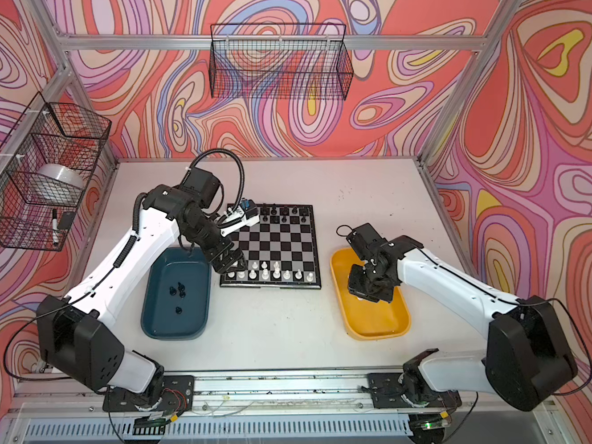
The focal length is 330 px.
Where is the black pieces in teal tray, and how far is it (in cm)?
(181, 290), 89.2 cm
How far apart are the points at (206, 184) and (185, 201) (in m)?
0.096
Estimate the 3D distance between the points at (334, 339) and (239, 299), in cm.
26.6
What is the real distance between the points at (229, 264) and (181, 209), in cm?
18.6
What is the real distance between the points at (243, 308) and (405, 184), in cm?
72.3
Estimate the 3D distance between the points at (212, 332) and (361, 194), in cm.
66.7
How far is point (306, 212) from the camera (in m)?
1.057
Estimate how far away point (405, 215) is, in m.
1.083
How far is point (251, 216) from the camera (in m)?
0.695
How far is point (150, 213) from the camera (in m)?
0.526
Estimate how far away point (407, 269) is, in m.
0.586
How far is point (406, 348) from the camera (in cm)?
81.6
